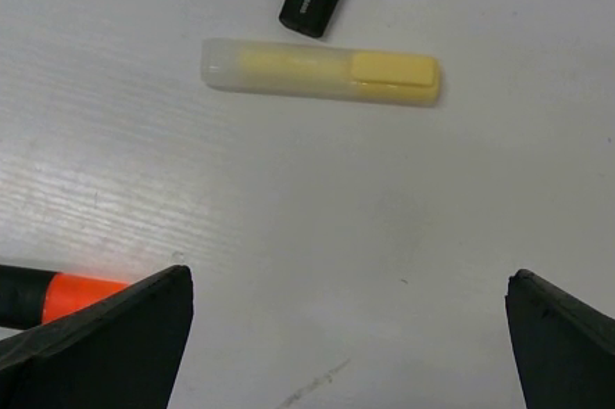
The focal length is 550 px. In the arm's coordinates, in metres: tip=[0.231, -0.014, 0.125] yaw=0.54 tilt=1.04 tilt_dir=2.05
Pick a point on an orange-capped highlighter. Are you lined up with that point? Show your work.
Orange-capped highlighter: pixel (6, 297)
Spot straight below the gripper: (332, 289)
Offset right in the picture ≈ -0.142 m
Offset up in the picture ≈ -0.006 m
Picture right, in the arm's axes = (cos(yaw), sin(yaw)) = (cos(0.54), sin(0.54)) = (0.858, 0.514)
Picture up, in the arm's axes = (-sin(yaw), cos(yaw)) = (-0.514, 0.858)
Move = offset right × picture right + offset up × picture up = -0.142 × (0.858, 0.514) + (-0.006) × (-0.514, 0.858) = (-0.119, -0.078) m
Target = tip + move = (0.231, -0.014) + (-0.119, -0.078) = (0.112, -0.092) m
Length of the move = √((-0.119)² + (-0.078)²) = 0.142 m
Lined up (within 0.02 m)? 0.142 ≥ 0.02, so no
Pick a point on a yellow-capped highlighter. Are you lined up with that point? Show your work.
Yellow-capped highlighter: pixel (296, 70)
Spot straight below the gripper: (332, 289)
Offset right in the picture ≈ -0.020 m
Offset up in the picture ≈ 0.105 m
Picture right, in the arm's axes = (cos(yaw), sin(yaw)) = (cos(0.54), sin(0.54)) = (0.858, 0.514)
Picture up, in the arm's axes = (-sin(yaw), cos(yaw)) = (-0.514, 0.858)
Move = offset right × picture right + offset up × picture up = -0.020 × (0.858, 0.514) + 0.105 × (-0.514, 0.858) = (-0.071, 0.080) m
Target = tip + move = (0.231, -0.014) + (-0.071, 0.080) = (0.160, 0.066) m
Length of the move = √((-0.071)² + 0.080²) = 0.107 m
Lined up (within 0.02 m)? 0.107 ≥ 0.02, so no
